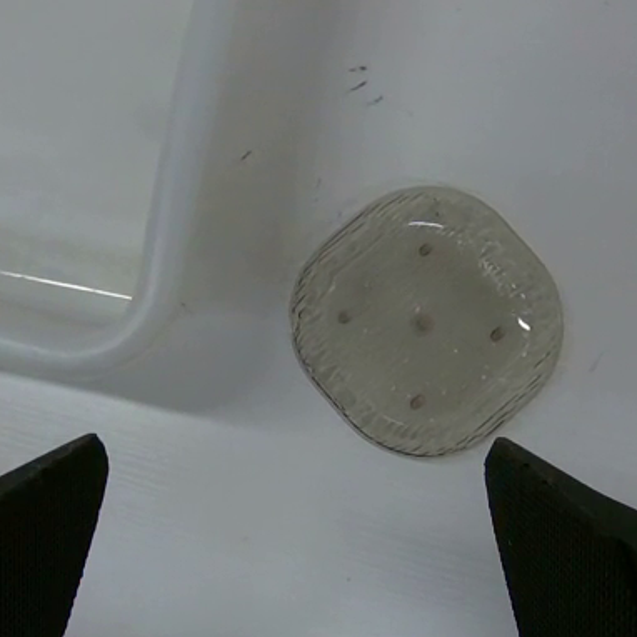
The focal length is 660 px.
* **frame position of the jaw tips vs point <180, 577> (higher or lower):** higher
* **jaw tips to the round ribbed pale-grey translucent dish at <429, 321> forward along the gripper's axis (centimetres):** 18.8
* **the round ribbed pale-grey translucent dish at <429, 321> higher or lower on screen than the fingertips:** higher
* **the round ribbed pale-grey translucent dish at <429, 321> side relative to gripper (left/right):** right
